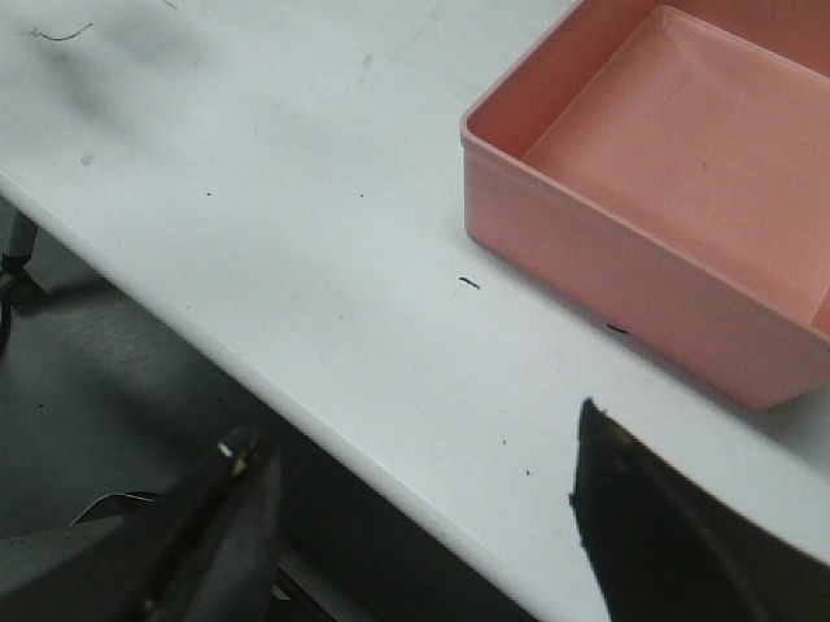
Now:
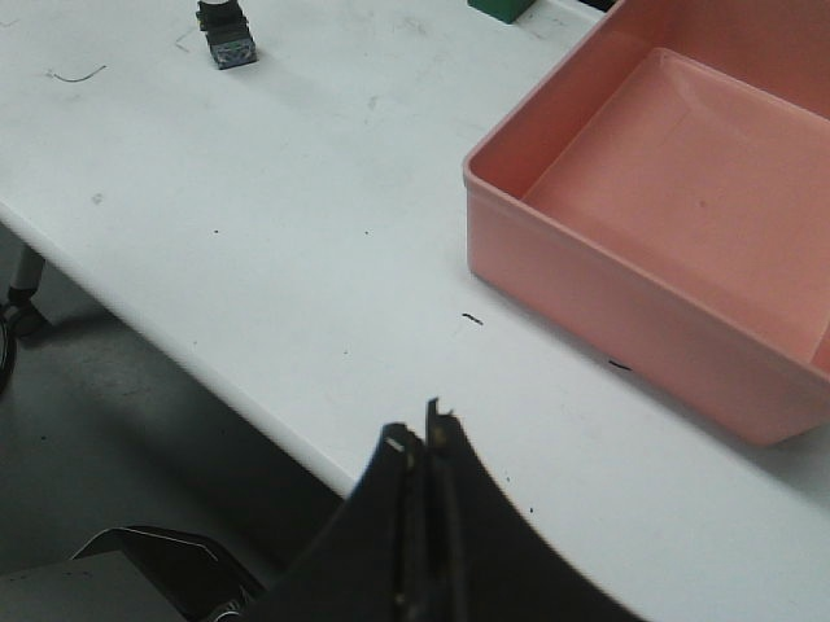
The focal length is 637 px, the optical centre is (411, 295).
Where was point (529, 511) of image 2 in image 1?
[525, 473]
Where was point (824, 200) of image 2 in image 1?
[827, 161]
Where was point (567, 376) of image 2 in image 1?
[565, 340]
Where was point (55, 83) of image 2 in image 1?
[40, 42]
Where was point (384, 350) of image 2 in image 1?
[381, 315]
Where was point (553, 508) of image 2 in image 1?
[550, 471]
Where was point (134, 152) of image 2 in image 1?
[123, 113]
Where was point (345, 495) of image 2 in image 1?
[347, 463]
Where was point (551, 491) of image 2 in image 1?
[549, 454]
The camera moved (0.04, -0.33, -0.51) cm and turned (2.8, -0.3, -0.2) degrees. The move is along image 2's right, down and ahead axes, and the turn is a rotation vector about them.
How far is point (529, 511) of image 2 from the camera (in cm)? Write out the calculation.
Same point in image 1: (525, 473)
Lens distortion: small
Without the rotation = (525, 473) rotated by (-2.8, 0.3, 0.2) degrees = (530, 508)
Shift in y = 508 - 511 = -3 px, too small to triangulate
Estimated depth: about 36.1 cm
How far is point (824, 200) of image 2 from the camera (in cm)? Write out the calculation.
Same point in image 1: (827, 161)
Lens distortion: small
Without the rotation = (827, 161) rotated by (-2.8, 0.3, 0.2) degrees = (828, 194)
Shift in y = 194 - 200 = -6 px, too small to triangulate
Estimated depth: about 47.8 cm
